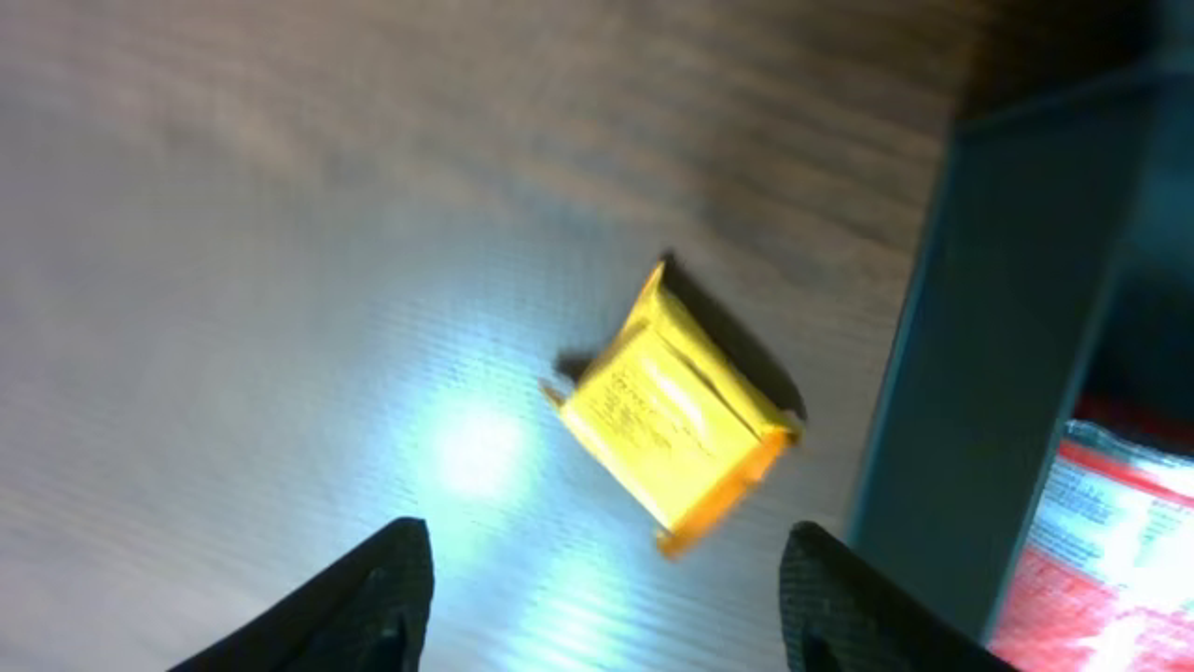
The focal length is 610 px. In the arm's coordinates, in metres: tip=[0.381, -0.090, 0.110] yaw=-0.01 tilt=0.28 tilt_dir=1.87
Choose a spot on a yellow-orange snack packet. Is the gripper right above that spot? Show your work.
Yellow-orange snack packet: at (681, 411)
Going straight down, the gripper lands at: (624, 385)
Offset right in the picture ~ 0.018 m
Offset up in the picture ~ -0.008 m
Picture right, in the arm's axes = (cos(yaw), sin(yaw)) = (cos(-0.01), sin(-0.01)) = (1.000, -0.010)
Picture up, in the arm's axes = (-sin(yaw), cos(yaw)) = (0.010, 1.000)
Move = offset right * picture right + offset up * picture up = 0.018 * (1.000, -0.010) + (-0.008) * (0.010, 1.000) = (0.018, -0.008) m
Target = tip + move = (0.381, -0.090) + (0.018, -0.008) = (0.399, -0.098) m
Length of the move = sqrt(0.018**2 + (-0.008)**2) = 0.01970 m
Lined up (within 0.02 m)? 0.01970 < 0.02, so yes
